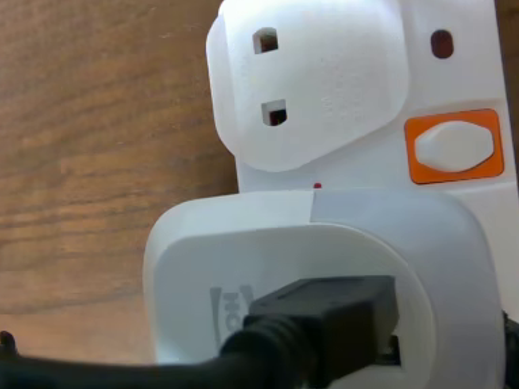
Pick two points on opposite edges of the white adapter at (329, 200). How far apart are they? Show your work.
True size ≈ 7.7 cm
Edges: (174, 208), (517, 191)
Size in pixels = √((517 - 174)² + (208 - 191)²) = 343 px
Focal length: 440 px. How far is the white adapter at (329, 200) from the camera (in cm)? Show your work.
Distance = focal length · true size / size in pixels = 440 · 7.7 / 343 = 9.9 cm
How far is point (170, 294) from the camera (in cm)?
8.7
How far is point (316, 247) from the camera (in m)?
0.075
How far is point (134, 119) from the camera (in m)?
0.157
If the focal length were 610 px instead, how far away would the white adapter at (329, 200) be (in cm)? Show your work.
Distance = focal length · true size / size in pixels = 610 · 7.7 / 343 = 13.7 cm
